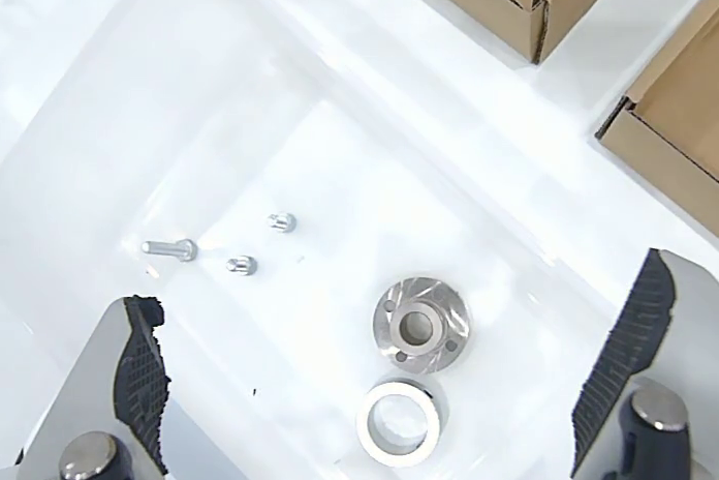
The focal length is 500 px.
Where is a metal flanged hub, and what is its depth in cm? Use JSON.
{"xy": [420, 317], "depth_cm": 28.2}
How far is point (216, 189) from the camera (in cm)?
32.5
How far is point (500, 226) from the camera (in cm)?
28.8
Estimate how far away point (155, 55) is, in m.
0.333
